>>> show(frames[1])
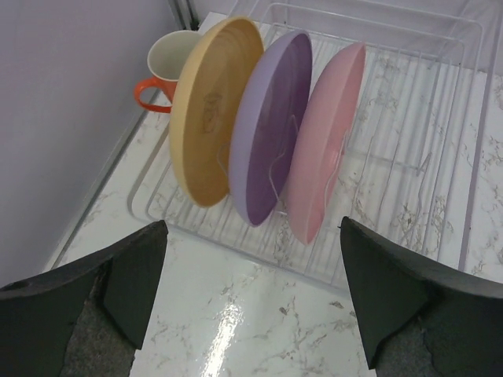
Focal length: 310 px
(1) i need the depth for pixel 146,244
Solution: Approx. 12.1 cm.
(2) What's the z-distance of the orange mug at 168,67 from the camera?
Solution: Approx. 40.5 cm.
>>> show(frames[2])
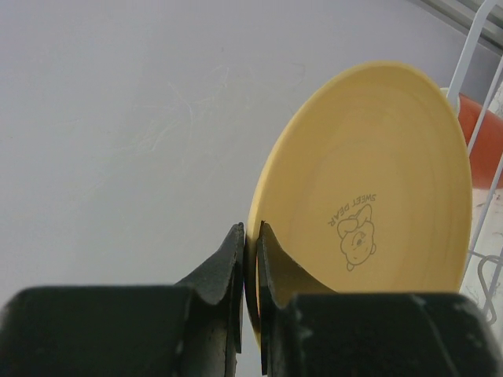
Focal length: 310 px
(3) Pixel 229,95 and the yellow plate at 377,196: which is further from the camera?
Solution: Pixel 229,95.
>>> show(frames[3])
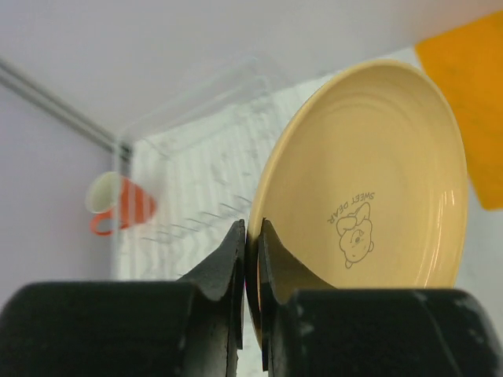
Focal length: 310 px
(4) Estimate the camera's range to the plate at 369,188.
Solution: Approx. 19.8 cm.
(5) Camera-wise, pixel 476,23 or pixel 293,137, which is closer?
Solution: Pixel 293,137.
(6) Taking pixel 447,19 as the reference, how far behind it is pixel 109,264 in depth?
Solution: Approx. 16.2 cm.
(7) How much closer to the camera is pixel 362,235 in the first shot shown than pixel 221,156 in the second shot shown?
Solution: 27.4 cm.
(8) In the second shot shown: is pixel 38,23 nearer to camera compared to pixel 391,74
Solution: Nope.
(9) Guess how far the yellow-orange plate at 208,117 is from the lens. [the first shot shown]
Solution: Approx. 33.1 cm.
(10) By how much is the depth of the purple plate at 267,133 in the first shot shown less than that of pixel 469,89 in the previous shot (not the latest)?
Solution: 10.9 cm.
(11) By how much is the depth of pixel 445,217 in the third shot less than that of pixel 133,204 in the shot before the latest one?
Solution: 16.6 cm.
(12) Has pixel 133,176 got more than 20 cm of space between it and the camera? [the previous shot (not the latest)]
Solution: Yep.
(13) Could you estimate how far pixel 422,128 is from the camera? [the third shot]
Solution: Approx. 20.4 cm.
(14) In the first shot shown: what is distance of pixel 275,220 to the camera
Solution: Approx. 39.6 cm.
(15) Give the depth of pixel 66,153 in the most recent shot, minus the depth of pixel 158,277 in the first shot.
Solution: 47.7 cm.
